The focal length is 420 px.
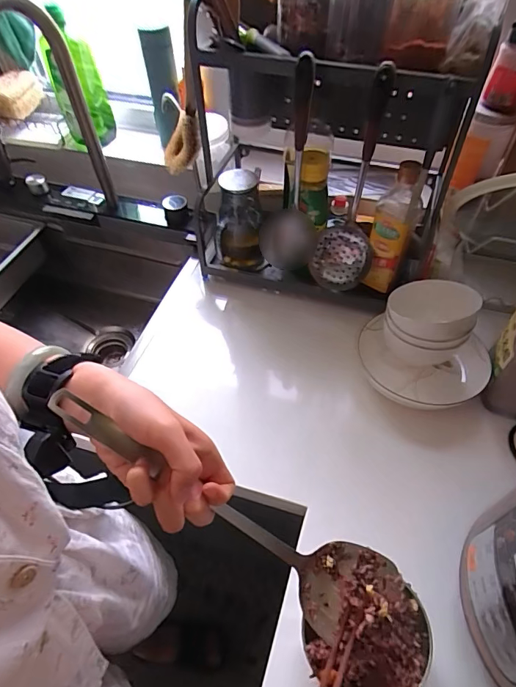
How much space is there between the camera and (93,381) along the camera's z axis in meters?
0.34

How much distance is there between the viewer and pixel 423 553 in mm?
1378

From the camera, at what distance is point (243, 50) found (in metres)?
0.61

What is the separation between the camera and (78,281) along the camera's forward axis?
111.6 centimetres

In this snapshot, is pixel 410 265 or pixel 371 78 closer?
pixel 371 78

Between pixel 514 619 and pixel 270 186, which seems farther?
pixel 270 186

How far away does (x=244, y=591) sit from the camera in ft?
3.91

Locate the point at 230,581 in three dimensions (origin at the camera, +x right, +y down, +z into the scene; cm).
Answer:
(-7.6, 70.9, 120.6)

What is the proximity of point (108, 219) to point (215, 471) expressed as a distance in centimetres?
75.8

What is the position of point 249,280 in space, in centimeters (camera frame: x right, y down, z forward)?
(-1.4, -11.8, 82.8)

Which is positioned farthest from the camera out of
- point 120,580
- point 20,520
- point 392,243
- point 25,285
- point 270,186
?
point 25,285

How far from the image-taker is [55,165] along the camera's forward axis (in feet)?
3.23

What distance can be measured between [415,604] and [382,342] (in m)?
0.41

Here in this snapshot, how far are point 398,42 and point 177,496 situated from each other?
611 mm

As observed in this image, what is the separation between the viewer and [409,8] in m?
0.55

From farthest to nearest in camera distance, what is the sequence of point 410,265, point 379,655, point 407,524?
point 407,524 > point 410,265 > point 379,655

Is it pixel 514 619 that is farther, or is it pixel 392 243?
pixel 392 243

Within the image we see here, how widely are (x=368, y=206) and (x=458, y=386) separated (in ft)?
1.34

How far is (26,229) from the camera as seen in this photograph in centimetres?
104.2

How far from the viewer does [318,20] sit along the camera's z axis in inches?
22.72

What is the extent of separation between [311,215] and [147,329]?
484 millimetres

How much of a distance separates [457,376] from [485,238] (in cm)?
25.5

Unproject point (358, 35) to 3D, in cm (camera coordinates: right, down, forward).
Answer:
(13.9, -41.3, 59.3)
